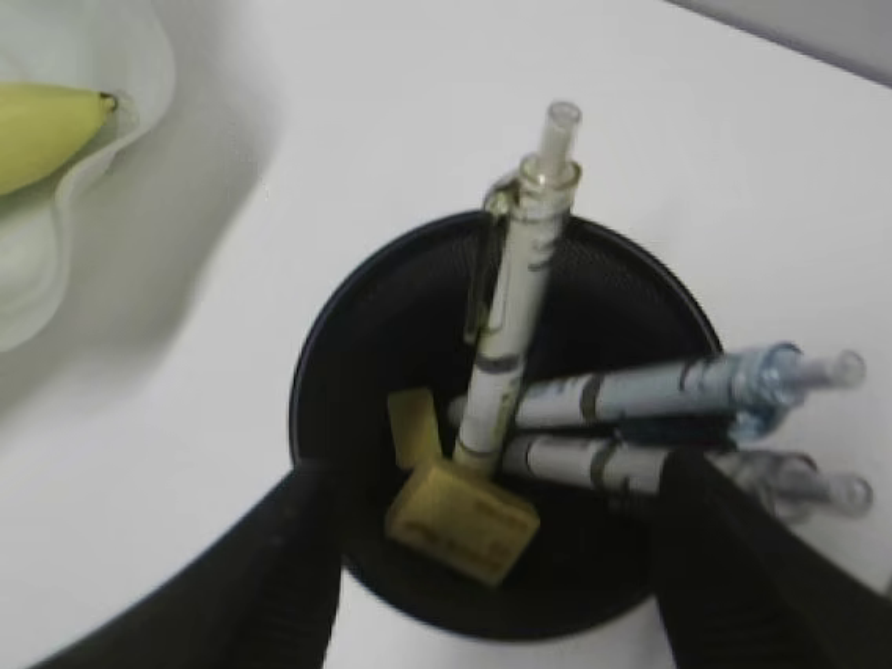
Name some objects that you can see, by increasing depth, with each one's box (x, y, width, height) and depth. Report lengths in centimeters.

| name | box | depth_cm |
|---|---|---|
| white pen | [503, 435, 370, 86] | 11.5 |
| white pen | [515, 342, 350, 99] | 12.3 |
| white pen | [454, 102, 127, 372] | 13.4 |
| black mesh pen holder | [291, 212, 430, 429] | 17.8 |
| yellow block | [386, 459, 154, 127] | 18.5 |
| yellow block | [388, 388, 53, 82] | 21.4 |
| yellow banana | [0, 83, 118, 113] | 24.2 |
| white bowl | [0, 0, 176, 352] | 24.8 |

